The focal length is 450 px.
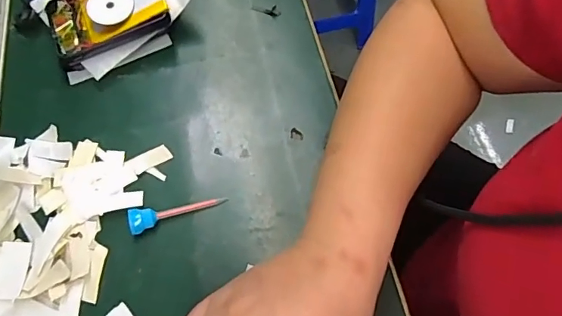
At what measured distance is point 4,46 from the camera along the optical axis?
41.2cm

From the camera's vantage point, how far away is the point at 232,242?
1.124 feet

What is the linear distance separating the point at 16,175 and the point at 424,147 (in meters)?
0.30

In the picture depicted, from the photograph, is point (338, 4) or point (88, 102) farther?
point (338, 4)

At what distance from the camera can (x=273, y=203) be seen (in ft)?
1.16

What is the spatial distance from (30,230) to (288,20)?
29.2cm

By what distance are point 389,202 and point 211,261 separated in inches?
5.41

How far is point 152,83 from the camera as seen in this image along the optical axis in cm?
40.0

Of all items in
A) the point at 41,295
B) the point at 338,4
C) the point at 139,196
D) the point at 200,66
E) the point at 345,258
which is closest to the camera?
the point at 345,258

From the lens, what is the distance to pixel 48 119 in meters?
0.38

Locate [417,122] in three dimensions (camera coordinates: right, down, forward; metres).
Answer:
(0.088, -0.024, 0.303)

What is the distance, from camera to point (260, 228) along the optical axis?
347mm

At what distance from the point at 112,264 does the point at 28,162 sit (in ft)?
0.38

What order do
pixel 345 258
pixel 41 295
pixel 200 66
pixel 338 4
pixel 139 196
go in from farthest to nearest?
pixel 338 4 > pixel 200 66 > pixel 139 196 > pixel 41 295 > pixel 345 258

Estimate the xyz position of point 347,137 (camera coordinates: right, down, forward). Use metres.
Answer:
(0.044, -0.014, 0.306)

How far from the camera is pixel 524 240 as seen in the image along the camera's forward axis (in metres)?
0.24

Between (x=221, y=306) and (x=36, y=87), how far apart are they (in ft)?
0.91

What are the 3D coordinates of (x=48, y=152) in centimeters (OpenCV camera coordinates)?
(-19.4, -0.5, 36.0)

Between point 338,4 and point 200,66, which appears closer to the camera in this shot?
point 200,66

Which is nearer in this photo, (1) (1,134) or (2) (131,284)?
(2) (131,284)

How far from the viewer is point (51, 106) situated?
384mm

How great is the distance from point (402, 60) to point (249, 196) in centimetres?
15.2

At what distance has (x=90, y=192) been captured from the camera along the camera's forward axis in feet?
1.14
